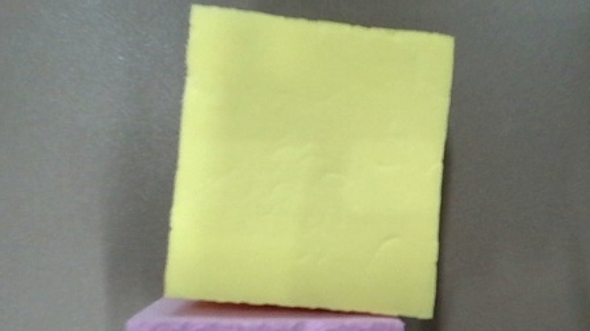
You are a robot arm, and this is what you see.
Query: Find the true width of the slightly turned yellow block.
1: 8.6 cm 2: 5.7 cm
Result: 2
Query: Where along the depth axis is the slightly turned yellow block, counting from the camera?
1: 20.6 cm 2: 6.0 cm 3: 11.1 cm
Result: 3
